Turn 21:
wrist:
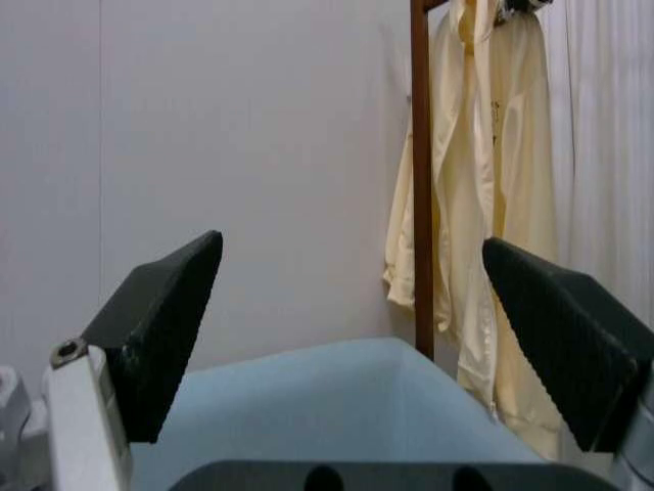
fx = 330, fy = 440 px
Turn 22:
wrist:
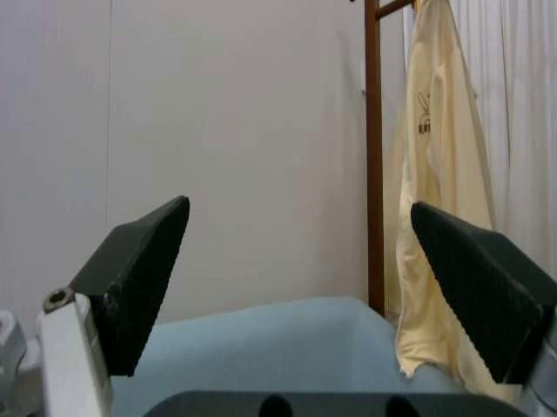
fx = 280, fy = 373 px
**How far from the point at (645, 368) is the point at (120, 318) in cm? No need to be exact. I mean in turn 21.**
They're about 12 cm apart.

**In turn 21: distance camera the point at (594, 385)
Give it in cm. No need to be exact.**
That's 8 cm.

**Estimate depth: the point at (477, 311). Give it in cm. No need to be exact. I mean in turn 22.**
That's 9 cm.

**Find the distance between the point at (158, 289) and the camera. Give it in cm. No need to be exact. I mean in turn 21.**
Estimated at 9 cm.

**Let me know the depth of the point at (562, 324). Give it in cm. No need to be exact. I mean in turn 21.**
Roughly 9 cm.

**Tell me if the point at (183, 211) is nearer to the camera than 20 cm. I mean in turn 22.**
Yes.

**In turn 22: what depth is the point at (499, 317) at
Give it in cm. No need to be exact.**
Looks like 8 cm.

